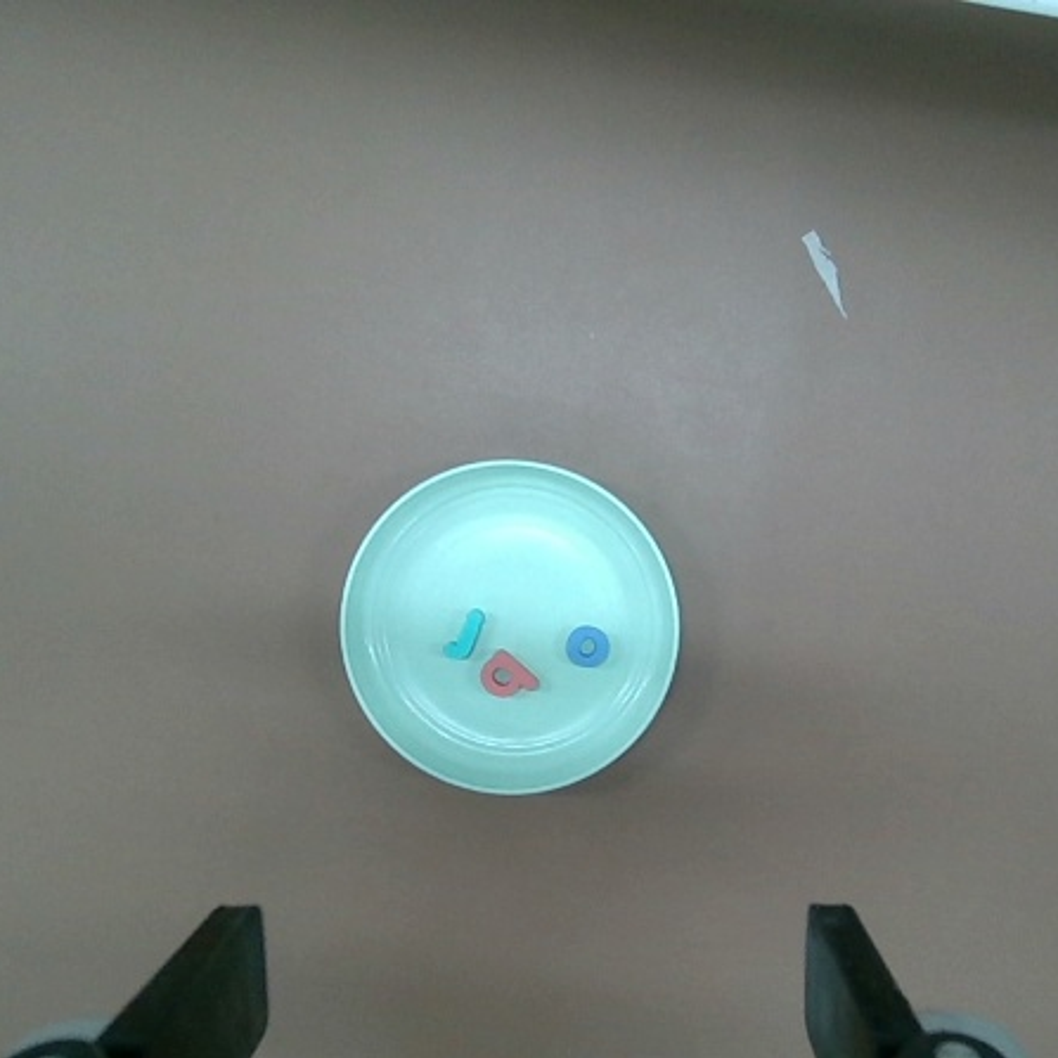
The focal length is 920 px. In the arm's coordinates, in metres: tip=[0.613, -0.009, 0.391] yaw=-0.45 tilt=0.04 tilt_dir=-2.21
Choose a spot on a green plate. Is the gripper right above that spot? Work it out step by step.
Green plate: at (524, 545)
Spot straight below the gripper: (585, 597)
Gap right in the picture ≈ -0.037 m
Gap up in the picture ≈ 0.032 m
Picture right, in the arm's axes = (cos(yaw), sin(yaw)) = (cos(-0.45), sin(-0.45)) = (0.900, -0.435)
Picture up, in the arm's axes = (-sin(yaw), cos(yaw)) = (0.435, 0.900)
Move = gap right * picture right + gap up * picture up = -0.037 * (0.900, -0.435) + 0.032 * (0.435, 0.900) = (-0.019, 0.045) m
Goal = tip + move = (0.613, -0.009) + (-0.019, 0.045) = (0.594, 0.036) m
Length of the move = sqrt((-0.019)^2 + 0.045^2) = 0.049 m
Lined up (within 0.02 m)? 0.049 >= 0.02, so no
